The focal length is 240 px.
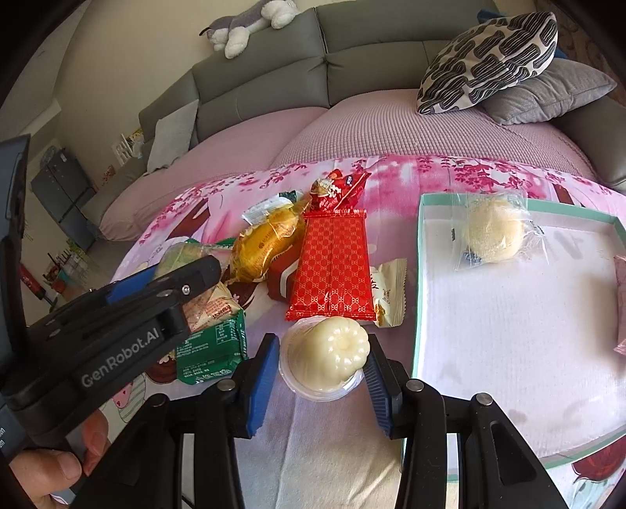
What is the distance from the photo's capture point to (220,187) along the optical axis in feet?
1.430

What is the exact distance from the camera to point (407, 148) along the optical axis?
344mm

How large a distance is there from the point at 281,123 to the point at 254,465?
0.859m

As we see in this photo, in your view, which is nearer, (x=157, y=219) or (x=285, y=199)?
(x=285, y=199)

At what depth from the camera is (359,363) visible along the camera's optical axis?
0.094m

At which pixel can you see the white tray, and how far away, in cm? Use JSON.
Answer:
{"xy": [509, 333], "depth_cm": 13.4}

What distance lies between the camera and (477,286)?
0.166 meters

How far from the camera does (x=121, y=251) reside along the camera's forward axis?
1.239 meters

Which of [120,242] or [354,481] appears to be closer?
[354,481]

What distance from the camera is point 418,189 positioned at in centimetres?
25.6

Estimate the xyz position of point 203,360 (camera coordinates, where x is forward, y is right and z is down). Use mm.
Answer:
(182, -98, 72)

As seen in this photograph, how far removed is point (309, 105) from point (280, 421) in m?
1.014

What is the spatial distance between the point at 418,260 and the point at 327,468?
0.530ft

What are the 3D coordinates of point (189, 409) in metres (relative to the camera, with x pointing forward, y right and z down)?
(0.067, -0.045, 0.047)

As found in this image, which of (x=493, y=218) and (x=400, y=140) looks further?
(x=400, y=140)

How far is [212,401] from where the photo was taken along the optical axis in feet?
0.217

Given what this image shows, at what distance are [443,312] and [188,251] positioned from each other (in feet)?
0.619

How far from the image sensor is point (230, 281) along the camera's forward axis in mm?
248

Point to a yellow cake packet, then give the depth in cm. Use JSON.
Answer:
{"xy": [266, 247], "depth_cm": 21.8}

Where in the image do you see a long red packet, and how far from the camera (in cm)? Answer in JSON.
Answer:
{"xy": [333, 266], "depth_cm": 18.1}

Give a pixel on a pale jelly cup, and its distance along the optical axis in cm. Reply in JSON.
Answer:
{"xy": [327, 358], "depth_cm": 9.4}

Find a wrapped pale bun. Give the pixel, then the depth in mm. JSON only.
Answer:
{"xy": [493, 231], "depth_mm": 146}
